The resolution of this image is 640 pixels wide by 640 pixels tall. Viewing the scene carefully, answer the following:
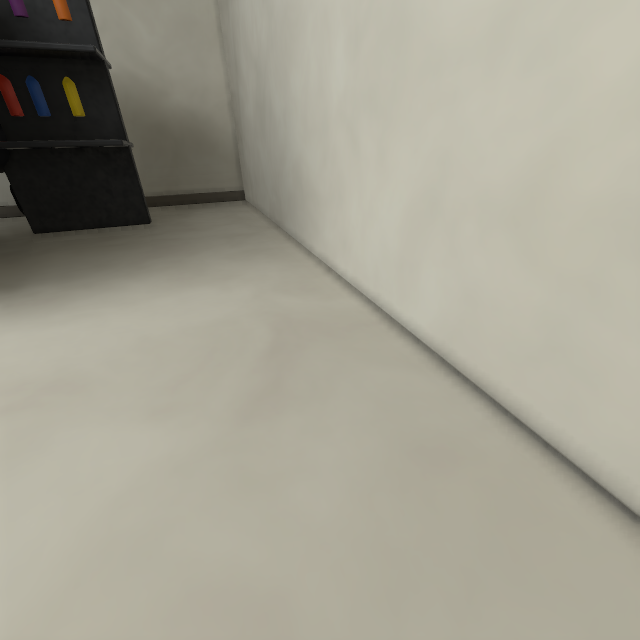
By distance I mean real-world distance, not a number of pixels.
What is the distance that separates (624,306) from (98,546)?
2.018 ft

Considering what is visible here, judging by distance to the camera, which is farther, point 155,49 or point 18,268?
point 155,49

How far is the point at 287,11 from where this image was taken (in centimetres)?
104.1

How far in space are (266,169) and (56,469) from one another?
5.896 feet

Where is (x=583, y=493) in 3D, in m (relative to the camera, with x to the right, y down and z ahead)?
(0.318, 0.209, 0.369)

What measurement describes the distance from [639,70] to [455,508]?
0.469 meters

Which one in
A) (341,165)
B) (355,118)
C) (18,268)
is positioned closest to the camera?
(355,118)

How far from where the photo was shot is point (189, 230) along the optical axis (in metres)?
1.813

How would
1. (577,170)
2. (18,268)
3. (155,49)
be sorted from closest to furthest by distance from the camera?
(577,170) < (18,268) < (155,49)

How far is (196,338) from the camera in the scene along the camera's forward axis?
0.716 metres

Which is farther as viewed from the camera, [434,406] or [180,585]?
[434,406]

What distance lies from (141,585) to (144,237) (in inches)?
68.76

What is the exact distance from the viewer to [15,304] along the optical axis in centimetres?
92.4

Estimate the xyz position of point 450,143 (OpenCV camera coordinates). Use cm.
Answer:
(20.9, -28.2, 48.8)

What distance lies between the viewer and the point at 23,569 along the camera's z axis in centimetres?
31.7

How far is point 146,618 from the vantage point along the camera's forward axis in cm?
28.0

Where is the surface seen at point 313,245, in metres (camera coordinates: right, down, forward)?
(-0.027, -0.305, 1.251)

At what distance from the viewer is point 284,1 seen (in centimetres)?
104.9

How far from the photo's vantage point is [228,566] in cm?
31.4

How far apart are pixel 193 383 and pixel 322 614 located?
407mm

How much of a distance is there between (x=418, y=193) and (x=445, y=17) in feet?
0.802

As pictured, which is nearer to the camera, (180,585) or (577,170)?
(180,585)

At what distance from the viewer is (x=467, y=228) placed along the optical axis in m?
0.488
